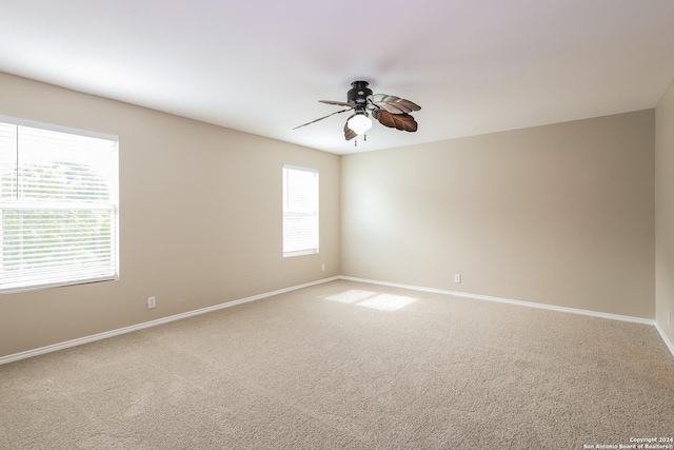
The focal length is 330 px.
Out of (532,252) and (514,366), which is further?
(532,252)

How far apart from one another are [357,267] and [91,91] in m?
4.70

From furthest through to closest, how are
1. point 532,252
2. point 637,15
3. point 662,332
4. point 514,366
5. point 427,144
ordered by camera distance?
point 427,144 > point 532,252 > point 662,332 > point 514,366 > point 637,15

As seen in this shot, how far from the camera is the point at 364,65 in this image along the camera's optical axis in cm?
272

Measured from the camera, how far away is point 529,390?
7.82 feet

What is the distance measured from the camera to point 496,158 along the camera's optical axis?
4816 millimetres

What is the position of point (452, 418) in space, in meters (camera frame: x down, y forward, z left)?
(1.20, 2.06, -0.71)

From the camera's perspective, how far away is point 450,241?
5.27 metres

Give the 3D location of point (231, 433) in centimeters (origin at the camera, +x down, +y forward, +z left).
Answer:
(121, 193, 61)

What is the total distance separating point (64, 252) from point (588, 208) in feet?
19.3

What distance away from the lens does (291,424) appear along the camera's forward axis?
2018mm

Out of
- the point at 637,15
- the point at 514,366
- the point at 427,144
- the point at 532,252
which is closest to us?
the point at 637,15

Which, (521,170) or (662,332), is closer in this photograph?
(662,332)

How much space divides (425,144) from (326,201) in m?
2.05

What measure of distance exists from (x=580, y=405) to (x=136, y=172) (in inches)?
176

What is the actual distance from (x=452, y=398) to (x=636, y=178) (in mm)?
3597

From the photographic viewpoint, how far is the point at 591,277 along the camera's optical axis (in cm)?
419

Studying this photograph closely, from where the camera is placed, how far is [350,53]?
2518 mm

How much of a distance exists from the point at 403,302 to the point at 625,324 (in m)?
2.56

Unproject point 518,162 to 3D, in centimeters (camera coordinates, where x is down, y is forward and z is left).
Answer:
(-87, 464, -254)

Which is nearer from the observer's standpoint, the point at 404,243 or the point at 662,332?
the point at 662,332

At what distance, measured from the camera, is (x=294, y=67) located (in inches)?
109

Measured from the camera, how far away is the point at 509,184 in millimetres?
4734
